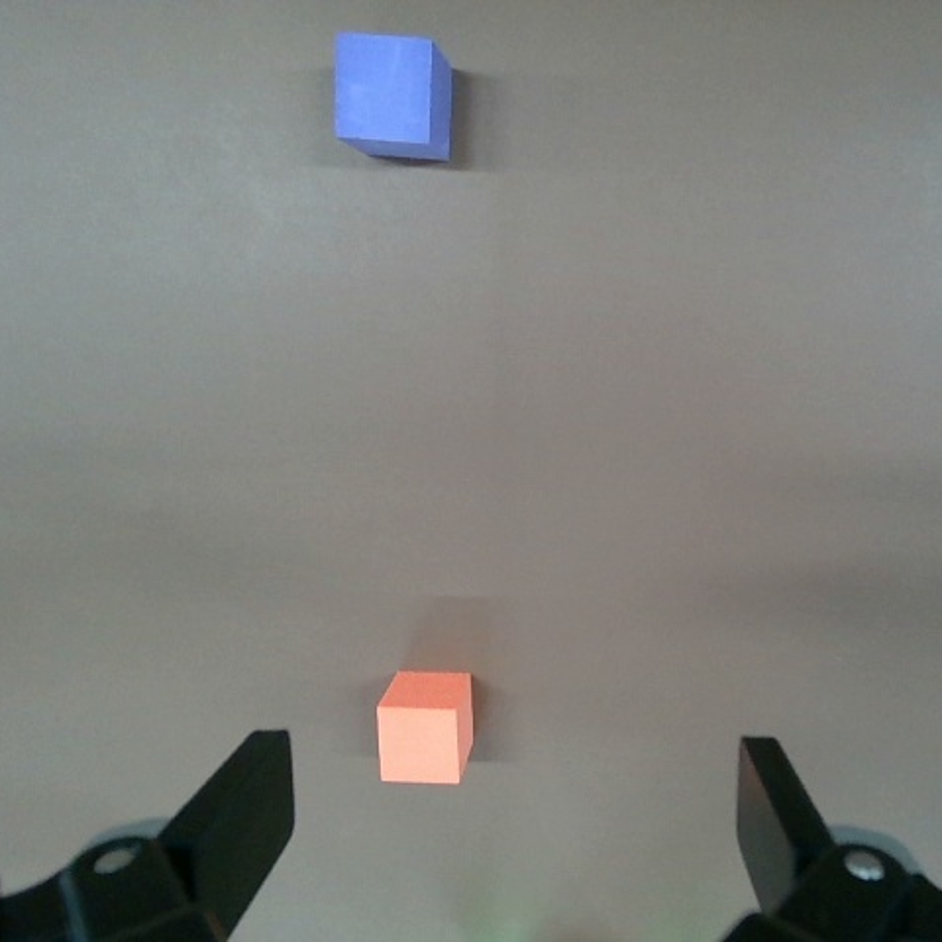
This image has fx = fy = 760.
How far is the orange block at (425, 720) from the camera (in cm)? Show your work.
Real span ≈ 8.4 cm
Endpoints: (425, 672), (425, 784)
Apparent span = 784 - 672 = 112 px
Distance from the camera = focal length * real span / apparent span = 760 * 8.4 / 112 = 57.0 cm
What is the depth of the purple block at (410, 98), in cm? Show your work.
Real span ≈ 7.5 cm
Endpoints: (335, 93), (453, 101)
Apparent span = sqrt((453 - 335)^2 + (101 - 93)^2) = 118 px
Distance from the camera = focal length * real span / apparent span = 760 * 7.5 / 118 = 48.3 cm
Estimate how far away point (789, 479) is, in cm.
56.6
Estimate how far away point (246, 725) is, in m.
0.634
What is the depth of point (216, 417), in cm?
57.4
